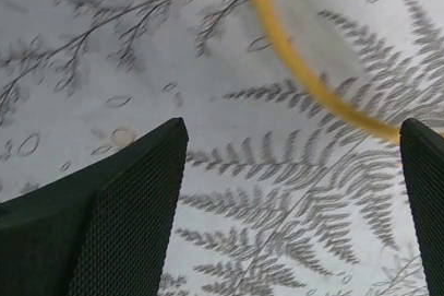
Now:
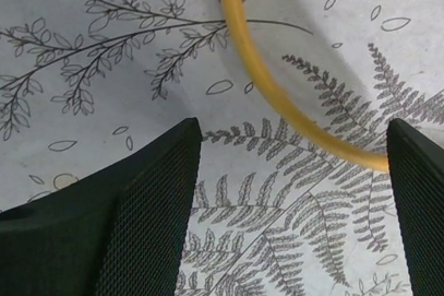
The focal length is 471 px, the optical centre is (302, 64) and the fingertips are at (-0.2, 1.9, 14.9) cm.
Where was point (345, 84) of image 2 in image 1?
[384, 39]
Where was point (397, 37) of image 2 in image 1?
out of view
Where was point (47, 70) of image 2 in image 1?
[102, 30]
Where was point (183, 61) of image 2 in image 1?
[224, 19]
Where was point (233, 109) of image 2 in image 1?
[273, 65]
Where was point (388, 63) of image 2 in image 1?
[429, 17]
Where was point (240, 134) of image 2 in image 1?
[281, 92]
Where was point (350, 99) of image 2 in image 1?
[390, 55]
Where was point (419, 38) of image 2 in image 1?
out of view
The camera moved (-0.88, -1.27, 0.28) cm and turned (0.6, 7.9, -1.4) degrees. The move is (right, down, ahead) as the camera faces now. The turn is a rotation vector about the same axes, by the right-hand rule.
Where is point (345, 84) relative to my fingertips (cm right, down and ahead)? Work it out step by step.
Match in image 1: (384, 39)
Lens distortion: small
Without the rotation = (384, 39) rotated by (-0.6, -7.9, 1.4) degrees = (319, 45)
Shift in y = 45 - 84 = -39 px
Pixels from centre = 45 - 64 = -19 px
Depth = (focal length · move down - pixels from centre · move ahead) / shift = (471 · (-1.27) - (-19) · 0.28) / (-39) = (-598.17 - (-5.32)) / (-39) = -592.85 / (-39) = 15.2 cm
Right of the camera = (x - centre x) · depth / focal length = (345 - 302) · 15.2 / 471 = 1.4 cm
Down from the camera = (y - centre y) · depth / focal length = (84 - 64) · 15.2 / 471 = 0.6 cm
Offset = (right, down, depth) - fingertips = (1.4, 0.6, 15.2) - (-0.2, 1.9, 14.9) = (1.6, -1.3, 0.3) cm
Is that point where the fingertips would close? maybe
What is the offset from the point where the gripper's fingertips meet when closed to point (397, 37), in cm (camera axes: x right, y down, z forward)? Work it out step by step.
Match in image 1: out of view, so can't triangulate
Depth ≈ 15.4 cm
Right of the camera = (x - centre x) · depth / focal length = (397 - 302) · 15.4 / 471 = 3.1 cm
Down from the camera = (y - centre y) · depth / focal length = (37 - 64) · 15.4 / 471 = -0.9 cm
Offset = (right, down, depth) - fingertips = (3.1, -0.9, 15.4) - (-0.2, 1.9, 14.9) = (3.3, -2.8, 0.5) cm
Is that point where the fingertips would close? no
